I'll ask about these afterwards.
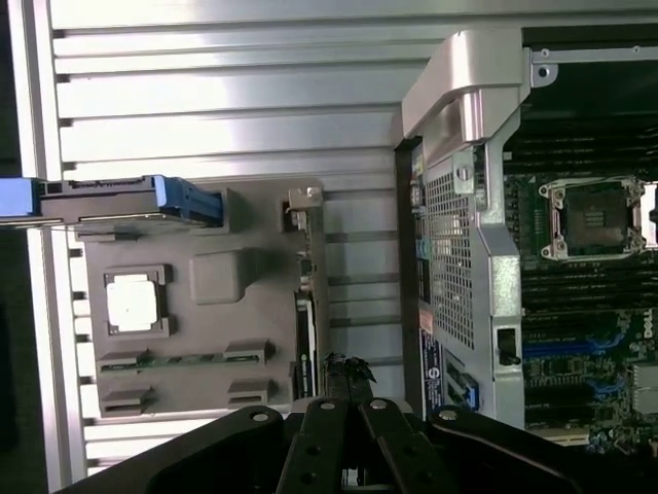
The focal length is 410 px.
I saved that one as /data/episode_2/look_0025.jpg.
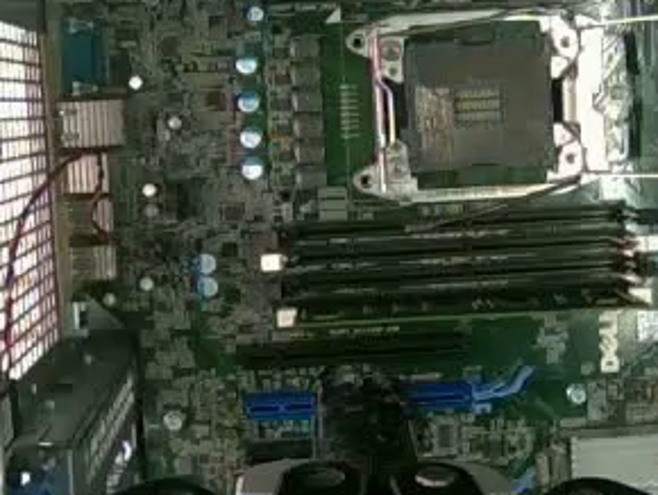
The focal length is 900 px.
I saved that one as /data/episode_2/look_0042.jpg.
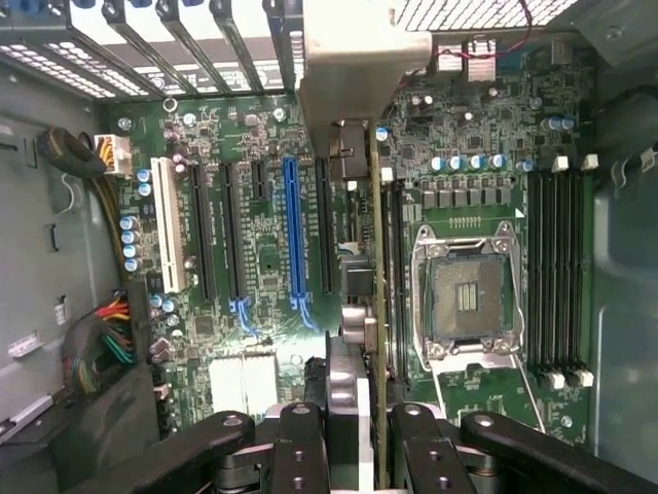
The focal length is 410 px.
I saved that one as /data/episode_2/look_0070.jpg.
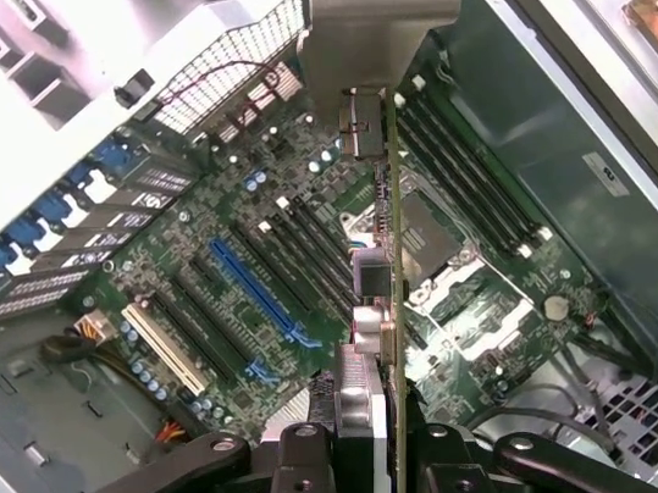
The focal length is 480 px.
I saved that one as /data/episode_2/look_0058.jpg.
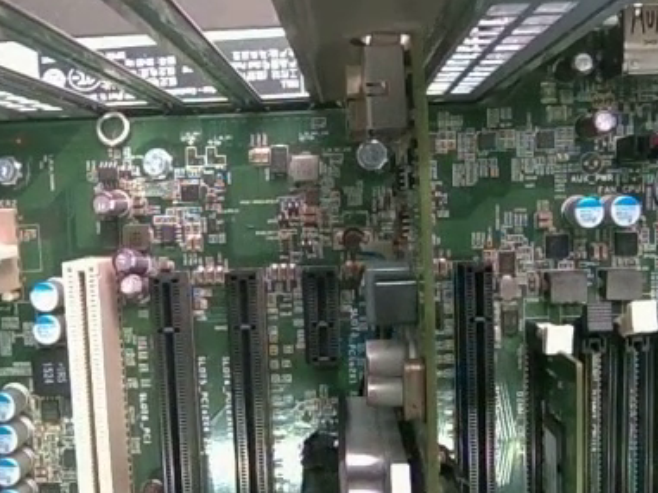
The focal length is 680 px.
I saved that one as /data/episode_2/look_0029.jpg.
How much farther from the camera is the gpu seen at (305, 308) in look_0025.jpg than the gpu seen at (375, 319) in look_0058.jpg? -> 16.4 cm
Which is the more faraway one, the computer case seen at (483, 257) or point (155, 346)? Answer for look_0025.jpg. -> point (155, 346)
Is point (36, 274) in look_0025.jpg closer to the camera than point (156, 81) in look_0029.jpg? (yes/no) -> no
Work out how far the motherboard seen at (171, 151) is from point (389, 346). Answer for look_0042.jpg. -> about 11.7 cm
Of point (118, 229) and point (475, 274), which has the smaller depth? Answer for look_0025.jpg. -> point (475, 274)
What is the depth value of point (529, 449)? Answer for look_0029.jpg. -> about 18.7 cm
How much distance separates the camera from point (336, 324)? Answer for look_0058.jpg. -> about 37.3 cm
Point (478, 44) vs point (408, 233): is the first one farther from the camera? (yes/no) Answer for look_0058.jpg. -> no
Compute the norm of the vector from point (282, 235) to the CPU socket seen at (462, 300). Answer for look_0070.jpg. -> about 13.2 cm
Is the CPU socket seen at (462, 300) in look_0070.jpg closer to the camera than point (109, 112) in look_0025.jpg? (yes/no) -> yes
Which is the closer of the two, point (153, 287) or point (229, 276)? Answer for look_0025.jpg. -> point (229, 276)
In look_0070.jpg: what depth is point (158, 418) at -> about 28.2 cm
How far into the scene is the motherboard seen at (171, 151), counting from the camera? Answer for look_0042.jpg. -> about 35.4 cm
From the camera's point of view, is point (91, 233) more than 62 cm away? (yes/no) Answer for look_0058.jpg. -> no
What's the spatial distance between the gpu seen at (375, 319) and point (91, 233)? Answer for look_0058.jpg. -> about 23.4 cm
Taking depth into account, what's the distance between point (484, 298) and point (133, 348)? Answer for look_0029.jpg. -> about 9.6 cm
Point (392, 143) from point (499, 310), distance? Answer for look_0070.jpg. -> about 13.7 cm
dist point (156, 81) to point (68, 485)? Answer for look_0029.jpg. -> about 11.9 cm
